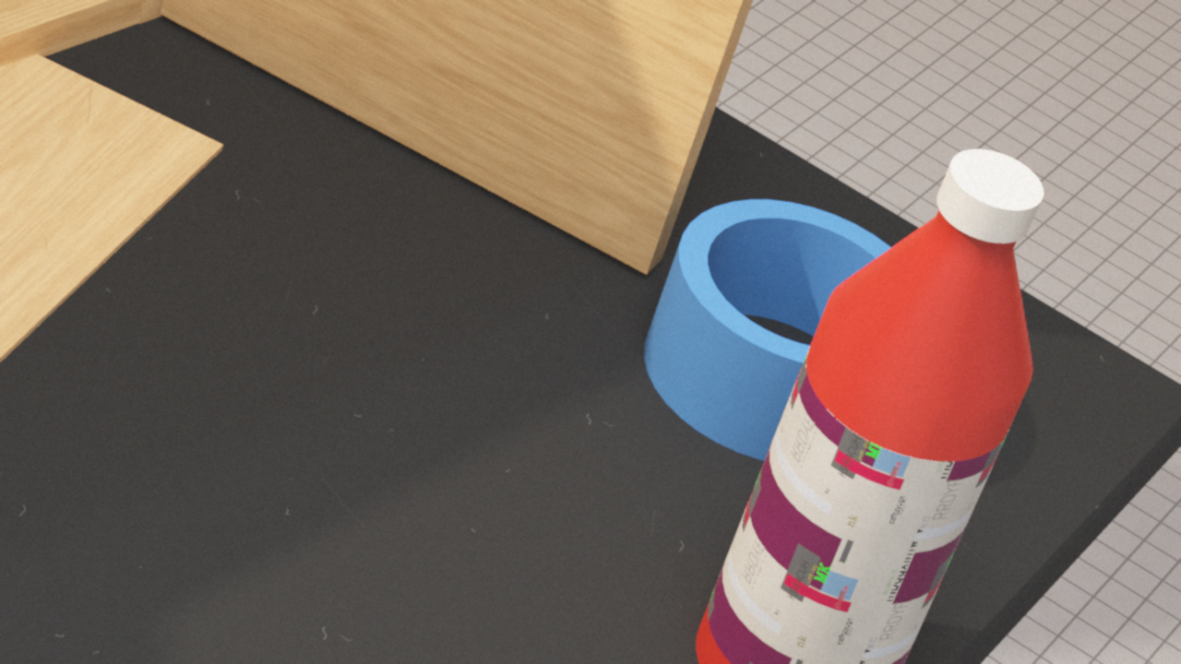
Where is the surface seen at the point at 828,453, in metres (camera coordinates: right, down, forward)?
(0.075, 0.038, 1.085)

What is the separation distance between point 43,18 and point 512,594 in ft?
1.055

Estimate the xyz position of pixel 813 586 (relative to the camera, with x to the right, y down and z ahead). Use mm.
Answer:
(72, 83, 1111)

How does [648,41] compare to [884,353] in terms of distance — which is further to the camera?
[648,41]

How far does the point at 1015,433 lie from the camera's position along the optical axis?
1.313 m

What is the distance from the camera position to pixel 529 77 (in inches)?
51.41

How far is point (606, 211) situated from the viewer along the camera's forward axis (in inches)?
51.92

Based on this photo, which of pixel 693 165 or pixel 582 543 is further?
pixel 693 165

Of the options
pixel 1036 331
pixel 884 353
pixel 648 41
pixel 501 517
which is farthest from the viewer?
pixel 1036 331

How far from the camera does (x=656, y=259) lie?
4.353 ft

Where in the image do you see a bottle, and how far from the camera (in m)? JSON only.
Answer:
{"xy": [885, 438], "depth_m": 1.071}

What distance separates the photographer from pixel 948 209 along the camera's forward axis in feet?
3.433

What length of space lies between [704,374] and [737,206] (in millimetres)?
79

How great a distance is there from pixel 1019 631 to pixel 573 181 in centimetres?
141.5

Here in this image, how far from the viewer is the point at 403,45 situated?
1.326 meters

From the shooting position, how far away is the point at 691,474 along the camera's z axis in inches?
48.90

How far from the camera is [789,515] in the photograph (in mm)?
1106

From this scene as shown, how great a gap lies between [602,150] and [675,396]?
10.5 cm
